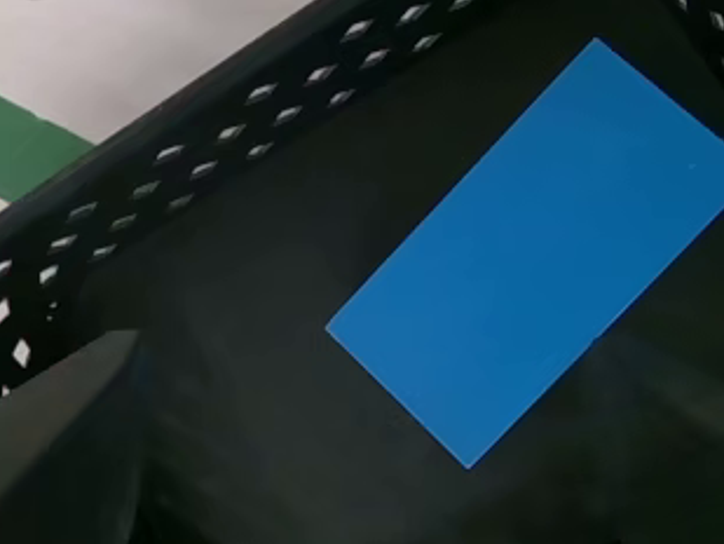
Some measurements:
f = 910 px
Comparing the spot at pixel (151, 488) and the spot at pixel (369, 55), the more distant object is the spot at pixel (151, 488).
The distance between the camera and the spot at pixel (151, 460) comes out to 23.3 cm.
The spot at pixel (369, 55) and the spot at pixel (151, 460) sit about 11.7 cm from each other.
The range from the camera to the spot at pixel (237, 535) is 22.9 cm.
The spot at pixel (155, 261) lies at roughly 22.9 cm from the camera.
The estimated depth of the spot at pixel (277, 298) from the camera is 22.5 cm.
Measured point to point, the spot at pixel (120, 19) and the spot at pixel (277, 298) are 8.5 cm apart.
